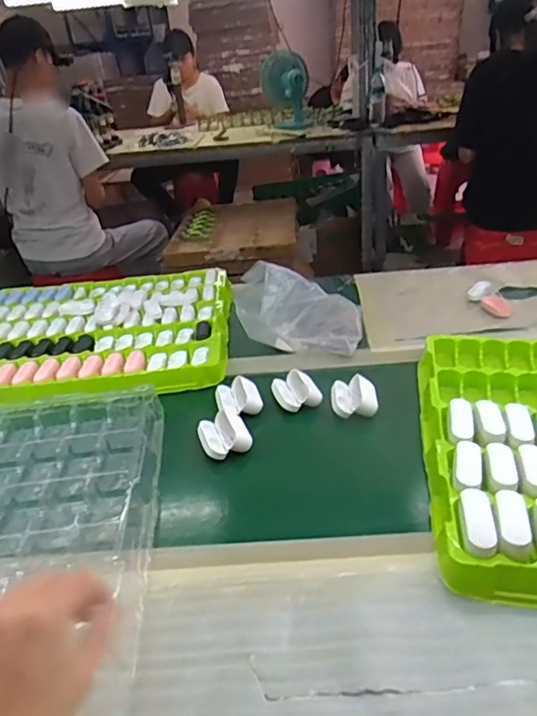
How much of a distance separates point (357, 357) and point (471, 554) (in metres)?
0.381

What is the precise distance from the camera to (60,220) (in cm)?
203.4

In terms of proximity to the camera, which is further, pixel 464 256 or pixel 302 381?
pixel 464 256

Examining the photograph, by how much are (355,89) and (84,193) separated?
129.9cm

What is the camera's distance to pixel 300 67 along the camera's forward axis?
2574mm

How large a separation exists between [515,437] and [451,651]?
0.240 m

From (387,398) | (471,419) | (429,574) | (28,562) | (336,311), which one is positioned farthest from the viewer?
(336,311)

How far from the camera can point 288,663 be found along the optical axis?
0.402 meters

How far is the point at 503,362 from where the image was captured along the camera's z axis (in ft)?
2.391

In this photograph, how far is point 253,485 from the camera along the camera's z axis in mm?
624

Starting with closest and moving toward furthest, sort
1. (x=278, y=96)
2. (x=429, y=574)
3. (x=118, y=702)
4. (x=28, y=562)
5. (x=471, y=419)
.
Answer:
(x=118, y=702) → (x=429, y=574) → (x=28, y=562) → (x=471, y=419) → (x=278, y=96)

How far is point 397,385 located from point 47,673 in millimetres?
525

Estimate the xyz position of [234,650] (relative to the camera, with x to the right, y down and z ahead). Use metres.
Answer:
(-0.025, 0.218, 0.413)

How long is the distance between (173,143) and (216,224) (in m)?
0.531

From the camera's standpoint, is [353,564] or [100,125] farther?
[100,125]

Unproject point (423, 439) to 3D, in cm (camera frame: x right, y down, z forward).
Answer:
(17.2, 9.1, 61.3)

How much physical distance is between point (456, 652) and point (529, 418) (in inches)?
10.82

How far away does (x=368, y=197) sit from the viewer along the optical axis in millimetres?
2508

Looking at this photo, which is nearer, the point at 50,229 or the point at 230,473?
the point at 230,473

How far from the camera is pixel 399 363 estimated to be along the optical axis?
74.8 cm

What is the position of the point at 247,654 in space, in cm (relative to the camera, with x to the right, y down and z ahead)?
(-1.6, 21.9, 41.0)

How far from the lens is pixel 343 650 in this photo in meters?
0.408

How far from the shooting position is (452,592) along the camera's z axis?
1.442 feet
